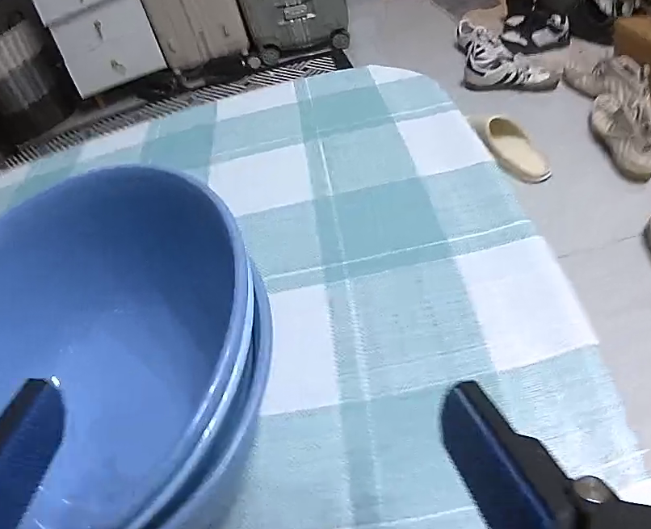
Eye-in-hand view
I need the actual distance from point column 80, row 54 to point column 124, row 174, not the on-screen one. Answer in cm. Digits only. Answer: 171.3
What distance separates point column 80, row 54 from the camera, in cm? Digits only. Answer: 152.5
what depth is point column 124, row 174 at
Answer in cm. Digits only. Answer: 19.6
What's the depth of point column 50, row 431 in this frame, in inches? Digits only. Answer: 3.6
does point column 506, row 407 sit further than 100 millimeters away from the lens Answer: Yes
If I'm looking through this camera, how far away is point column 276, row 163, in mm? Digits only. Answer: 369
